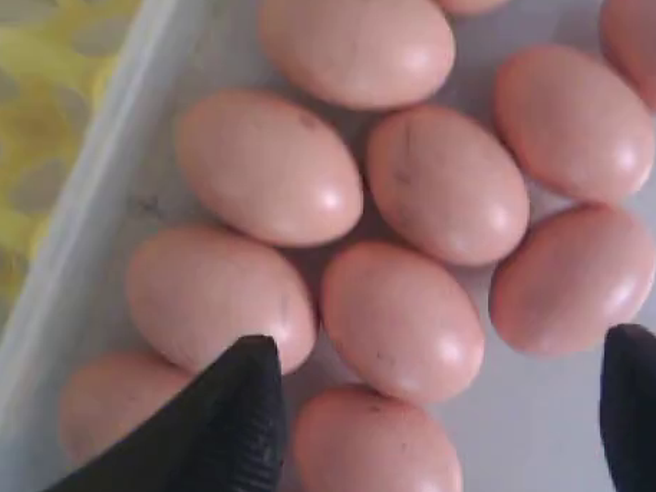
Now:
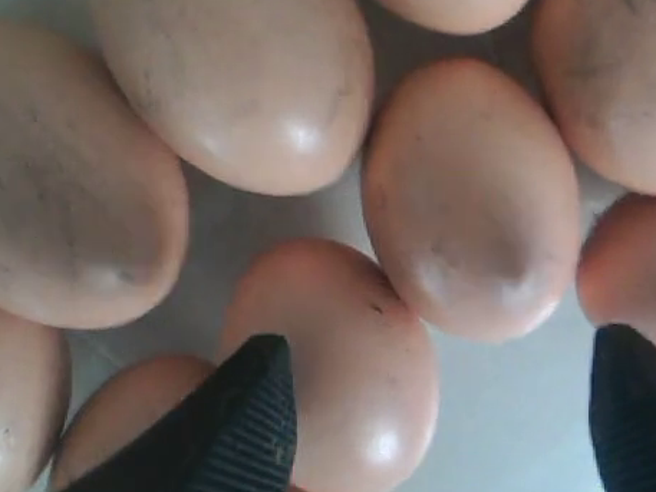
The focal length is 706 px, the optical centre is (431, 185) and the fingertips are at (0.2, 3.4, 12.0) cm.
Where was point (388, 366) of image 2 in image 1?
[398, 438]
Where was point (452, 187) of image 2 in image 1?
[371, 317]
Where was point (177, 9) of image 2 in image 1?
[180, 311]
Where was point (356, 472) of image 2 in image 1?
out of view
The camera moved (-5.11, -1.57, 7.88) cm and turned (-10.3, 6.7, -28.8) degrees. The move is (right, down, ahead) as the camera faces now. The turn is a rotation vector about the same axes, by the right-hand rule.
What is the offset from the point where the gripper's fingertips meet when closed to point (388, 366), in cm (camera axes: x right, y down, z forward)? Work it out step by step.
Match in image 1: (398, 438)
Lens distortion: small
With the camera's turn undone = (398, 438) rotated by (10.3, -6.7, 28.8) degrees = (236, 245)
Parallax in x = 236 - 388 = -152 px
Pixels from centre = 236 - 431 = -195 px
Depth = (focal length × move right - pixels from centre × move ahead) / parallax = (706 × (-5.11) - (-195) × 7.88) / (-152) = (-3607.66 - (-1536.6)) / (-152) = -2071.06 / (-152) = 13.6 cm
Right of the camera = (x - centre x) × depth / focal length = (388 - 431) × 13.6 / 706 = -0.8 cm
Down from the camera = (y - centre y) × depth / focal length = (366 - 185) × 13.6 / 706 = 3.5 cm
From the fingertips = (right, down, depth) - fingertips = (-0.8, 3.5, 13.6) - (0.2, 3.4, 12.0) = (-1.0, 0.1, 1.6) cm
Is that point where the fingertips would close? maybe
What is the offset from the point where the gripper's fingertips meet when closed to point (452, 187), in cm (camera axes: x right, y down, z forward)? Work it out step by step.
Match in image 1: (371, 317)
Lens distortion: small
With the camera's turn undone = (371, 317) rotated by (10.3, -6.7, 28.8) degrees = (265, 129)
Parallax in x = 265 - 452 = -187 px
Pixels from centre = 265 - 431 = -166 px
Depth = (focal length × move right - pixels from centre × move ahead) / parallax = (706 × (-5.11) - (-166) × 7.88) / (-187) = (-3607.66 - (-1308.08)) / (-187) = -2299.58 / (-187) = 12.3 cm
Right of the camera = (x - centre x) × depth / focal length = (452 - 431) × 12.3 / 706 = 0.4 cm
Down from the camera = (y - centre y) × depth / focal length = (187 - 185) × 12.3 / 706 = 0.0 cm
From the fingertips = (right, down, depth) - fingertips = (0.4, 0.0, 12.3) - (0.2, 3.4, 12.0) = (0.2, -3.4, 0.3) cm
Is that point where the fingertips would close? no
